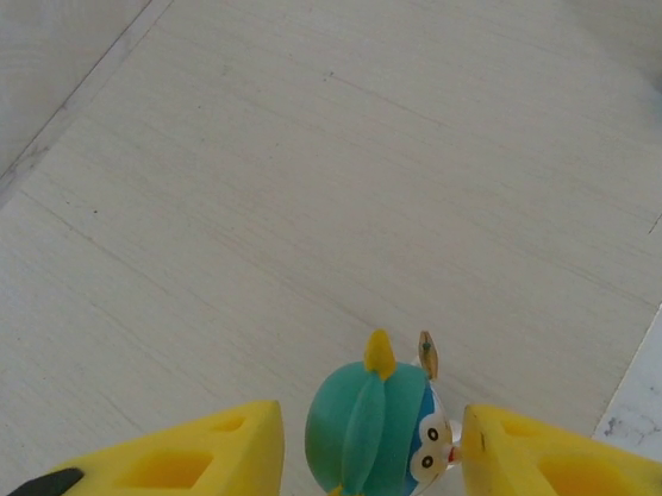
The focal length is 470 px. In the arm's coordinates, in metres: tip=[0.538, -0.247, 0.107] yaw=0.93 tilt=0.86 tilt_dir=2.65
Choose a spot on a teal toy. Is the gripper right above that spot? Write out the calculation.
Teal toy: at (374, 443)
Going straight down, the gripper lands at: (374, 428)
Gap right in the image: about 0.003 m
Gap up in the image: about -0.003 m
Image right, in the arm's axes = (cos(yaw), sin(yaw)) = (cos(0.93), sin(0.93)) = (0.598, 0.802)
Image up, in the arm's axes = (-sin(yaw), cos(yaw)) = (-0.802, 0.598)
Move = gap right * image right + gap up * image up = 0.003 * (0.598, 0.802) + (-0.003) * (-0.802, 0.598) = (0.004, 0.001) m
Goal = tip + move = (0.538, -0.247) + (0.004, 0.001) = (0.542, -0.246) m
Distance to move = sqrt(0.004^2 + 0.001^2) = 0.004 m
Lined up (within 0.02 m)? 0.004 < 0.02, so yes
